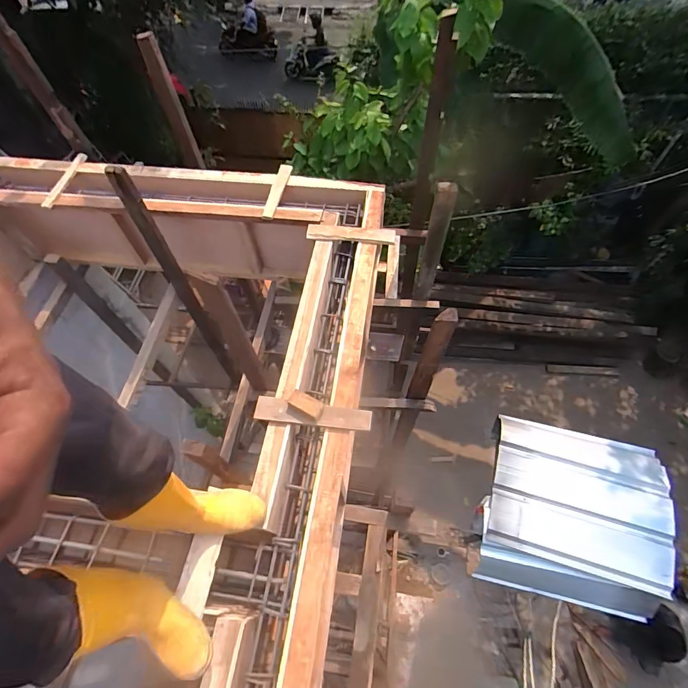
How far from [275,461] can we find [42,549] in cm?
64.3

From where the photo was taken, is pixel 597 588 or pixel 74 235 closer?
pixel 74 235

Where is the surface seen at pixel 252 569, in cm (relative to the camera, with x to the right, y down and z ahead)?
(-23.9, 59.0, 102.0)

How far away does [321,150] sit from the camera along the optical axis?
94.77 inches

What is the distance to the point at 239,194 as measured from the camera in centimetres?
171.0

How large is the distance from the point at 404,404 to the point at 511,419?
1.270 m

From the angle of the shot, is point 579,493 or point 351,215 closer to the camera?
point 351,215

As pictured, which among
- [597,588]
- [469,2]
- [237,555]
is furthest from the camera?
[597,588]

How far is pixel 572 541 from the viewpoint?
214.6cm

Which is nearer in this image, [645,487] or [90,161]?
[90,161]

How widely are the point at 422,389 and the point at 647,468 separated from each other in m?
1.732

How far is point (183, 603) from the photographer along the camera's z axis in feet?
2.996

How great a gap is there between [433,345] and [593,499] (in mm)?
1763

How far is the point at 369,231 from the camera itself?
58.54 inches

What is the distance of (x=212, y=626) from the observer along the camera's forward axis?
3.008 ft

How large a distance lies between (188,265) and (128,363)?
80.8 centimetres

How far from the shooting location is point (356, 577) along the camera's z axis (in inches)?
50.50

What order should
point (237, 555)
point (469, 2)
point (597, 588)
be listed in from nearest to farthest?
1. point (237, 555)
2. point (469, 2)
3. point (597, 588)

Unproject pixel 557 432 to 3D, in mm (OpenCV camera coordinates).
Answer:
(1348, 558, 2462)

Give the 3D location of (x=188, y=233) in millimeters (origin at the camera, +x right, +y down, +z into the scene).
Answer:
(-684, -489, 1719)

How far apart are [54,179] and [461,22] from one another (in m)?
1.954

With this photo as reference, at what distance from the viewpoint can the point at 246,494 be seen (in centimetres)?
104.5

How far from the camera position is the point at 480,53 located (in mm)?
1917
